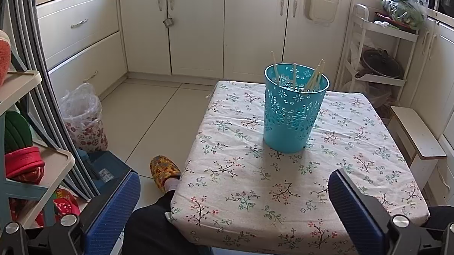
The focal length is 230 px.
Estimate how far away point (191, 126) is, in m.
1.254
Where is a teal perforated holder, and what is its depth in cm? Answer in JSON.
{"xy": [293, 110], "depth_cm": 41.9}
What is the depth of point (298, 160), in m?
0.469
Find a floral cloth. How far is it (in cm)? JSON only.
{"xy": [295, 182], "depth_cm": 41.8}
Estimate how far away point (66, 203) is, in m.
0.367
